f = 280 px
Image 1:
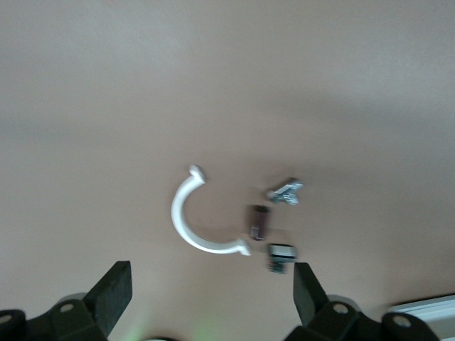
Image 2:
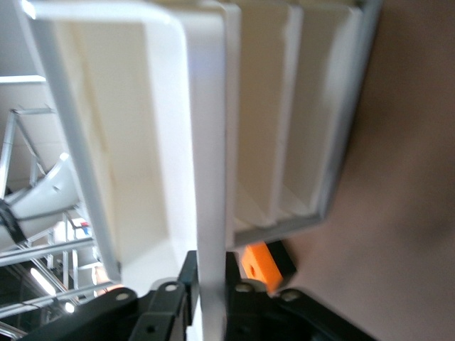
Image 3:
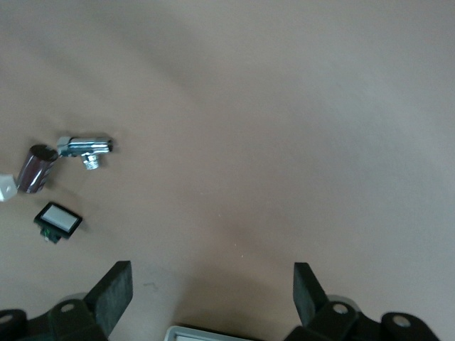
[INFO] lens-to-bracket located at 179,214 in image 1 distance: 0.51m
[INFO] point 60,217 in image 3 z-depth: 0.37m
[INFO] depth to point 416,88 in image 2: 0.24m
